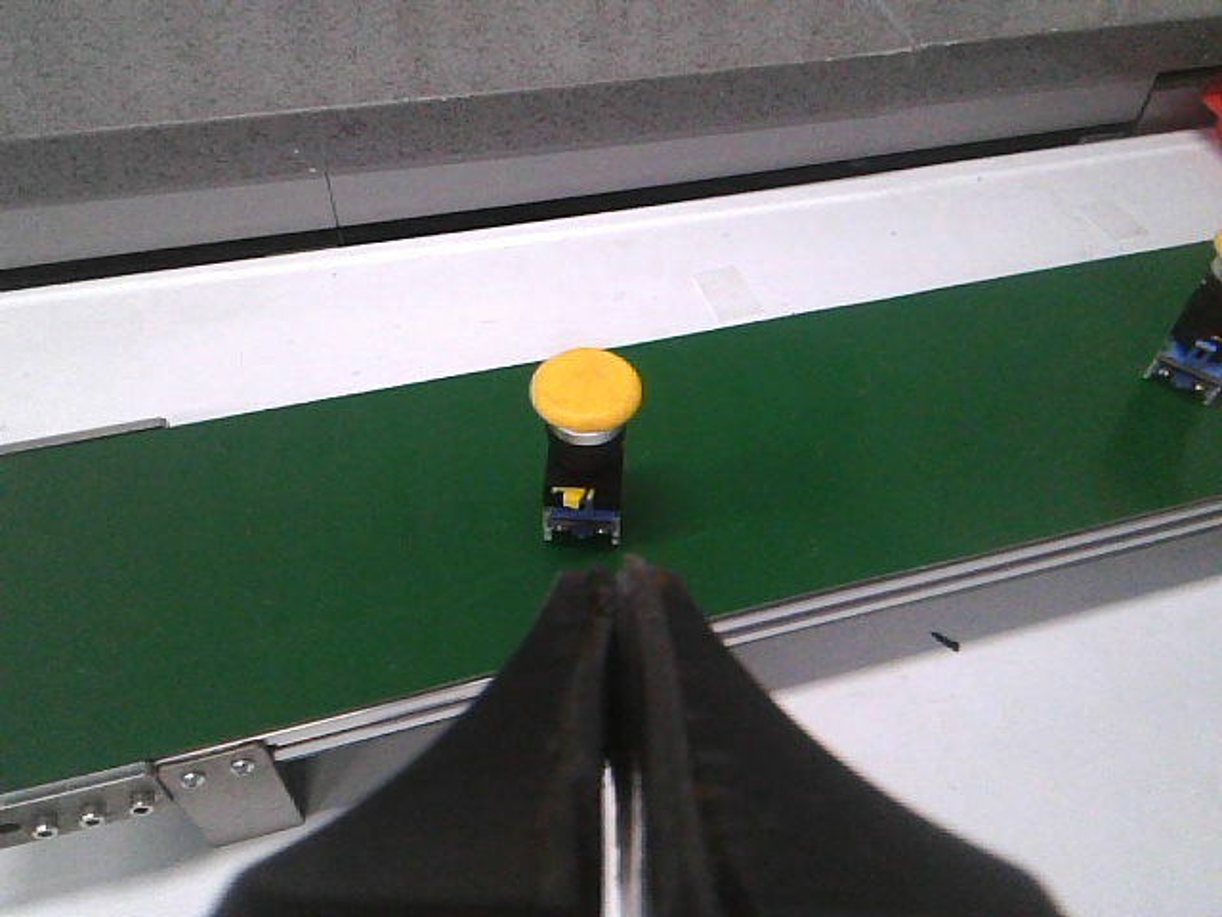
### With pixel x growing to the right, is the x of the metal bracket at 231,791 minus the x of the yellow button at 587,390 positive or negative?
negative

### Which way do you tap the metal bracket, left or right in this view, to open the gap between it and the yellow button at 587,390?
left

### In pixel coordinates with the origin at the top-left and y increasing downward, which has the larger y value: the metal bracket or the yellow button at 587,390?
the metal bracket

